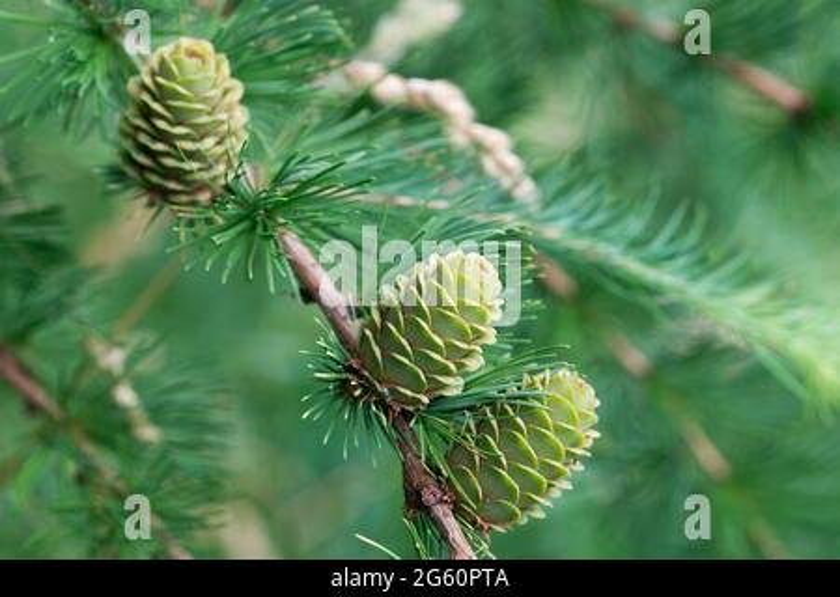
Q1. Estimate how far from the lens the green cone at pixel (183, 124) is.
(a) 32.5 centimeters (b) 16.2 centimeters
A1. (a) 32.5 centimeters

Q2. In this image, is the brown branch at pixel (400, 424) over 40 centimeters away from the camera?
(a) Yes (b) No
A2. (b) No

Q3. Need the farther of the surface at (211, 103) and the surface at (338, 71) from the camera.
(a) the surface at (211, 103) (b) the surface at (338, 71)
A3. (b) the surface at (338, 71)

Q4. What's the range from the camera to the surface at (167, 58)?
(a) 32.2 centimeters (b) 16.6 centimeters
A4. (a) 32.2 centimeters

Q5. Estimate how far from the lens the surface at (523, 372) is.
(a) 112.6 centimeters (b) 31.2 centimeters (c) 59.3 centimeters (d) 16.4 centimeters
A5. (b) 31.2 centimeters

